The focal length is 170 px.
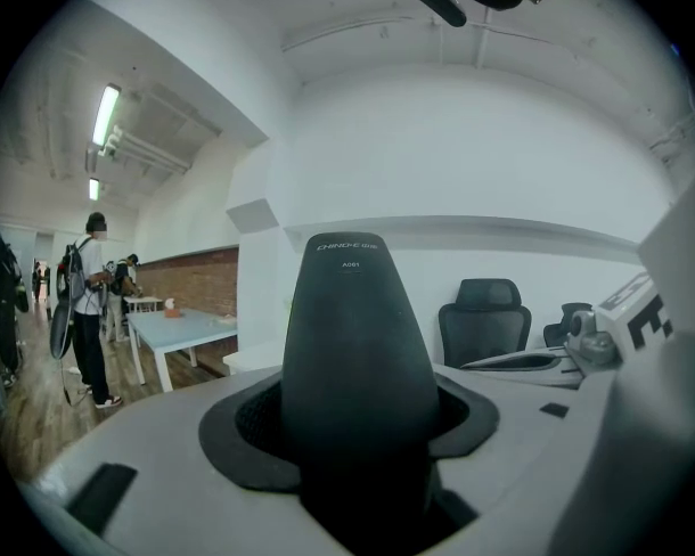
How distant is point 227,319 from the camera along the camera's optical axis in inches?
51.84

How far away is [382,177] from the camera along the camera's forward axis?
90.3cm

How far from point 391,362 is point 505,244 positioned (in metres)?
1.233

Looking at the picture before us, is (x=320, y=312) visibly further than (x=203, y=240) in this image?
No

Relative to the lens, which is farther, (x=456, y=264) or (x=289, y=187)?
(x=289, y=187)

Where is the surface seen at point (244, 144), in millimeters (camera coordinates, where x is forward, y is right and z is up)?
(985, -775, 1001)

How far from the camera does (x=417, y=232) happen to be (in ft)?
3.242

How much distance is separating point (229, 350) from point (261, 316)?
80.7 centimetres

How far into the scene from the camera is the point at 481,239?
868mm

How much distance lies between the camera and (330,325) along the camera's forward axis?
3.14 inches

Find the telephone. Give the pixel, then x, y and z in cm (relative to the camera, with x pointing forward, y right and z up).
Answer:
(357, 341), at (7.3, 0.4, -2.8)

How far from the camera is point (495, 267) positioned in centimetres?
83.6

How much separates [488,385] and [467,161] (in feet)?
3.892

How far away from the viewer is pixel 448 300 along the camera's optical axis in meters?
0.916

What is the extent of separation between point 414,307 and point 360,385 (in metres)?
1.002

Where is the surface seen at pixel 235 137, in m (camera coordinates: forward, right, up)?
(0.898, -0.806, 1.004)

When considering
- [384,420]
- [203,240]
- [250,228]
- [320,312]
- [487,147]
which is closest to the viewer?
[384,420]

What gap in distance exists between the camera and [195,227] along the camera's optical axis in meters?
1.512
